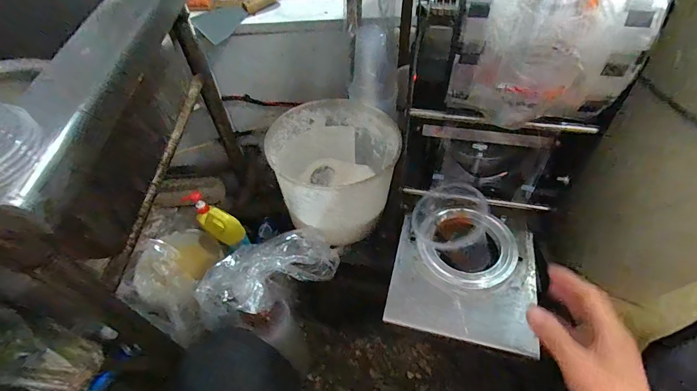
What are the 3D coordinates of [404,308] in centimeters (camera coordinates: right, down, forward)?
(6.9, 14.0, 44.4)

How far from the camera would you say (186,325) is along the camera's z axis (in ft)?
2.672

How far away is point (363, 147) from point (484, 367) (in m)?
0.619

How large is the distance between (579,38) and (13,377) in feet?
2.953

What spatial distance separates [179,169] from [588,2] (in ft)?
3.260

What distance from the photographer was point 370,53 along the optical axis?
2.014ft

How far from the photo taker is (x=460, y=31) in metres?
0.273

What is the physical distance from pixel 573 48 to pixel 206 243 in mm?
887

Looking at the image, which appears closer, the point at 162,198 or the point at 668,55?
the point at 668,55

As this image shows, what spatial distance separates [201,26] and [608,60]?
796 mm

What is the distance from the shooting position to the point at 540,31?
0.840 feet

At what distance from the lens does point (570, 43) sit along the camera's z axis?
0.253 meters

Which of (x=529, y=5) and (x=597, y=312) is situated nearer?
(x=529, y=5)

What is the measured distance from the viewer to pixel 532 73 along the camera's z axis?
0.273 m

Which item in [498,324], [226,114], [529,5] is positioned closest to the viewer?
[529,5]

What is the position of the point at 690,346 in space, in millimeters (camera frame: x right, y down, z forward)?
(346, 153, 363)

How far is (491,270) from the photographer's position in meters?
0.462

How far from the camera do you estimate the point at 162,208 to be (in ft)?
3.329

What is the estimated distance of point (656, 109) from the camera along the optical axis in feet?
1.523

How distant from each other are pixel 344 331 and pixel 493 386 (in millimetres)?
379

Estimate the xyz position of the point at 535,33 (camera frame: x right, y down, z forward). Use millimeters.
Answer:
(134, -116, 258)

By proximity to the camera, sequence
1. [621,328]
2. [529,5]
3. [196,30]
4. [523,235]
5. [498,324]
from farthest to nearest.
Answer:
1. [196,30]
2. [523,235]
3. [498,324]
4. [621,328]
5. [529,5]

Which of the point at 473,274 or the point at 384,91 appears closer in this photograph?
the point at 473,274
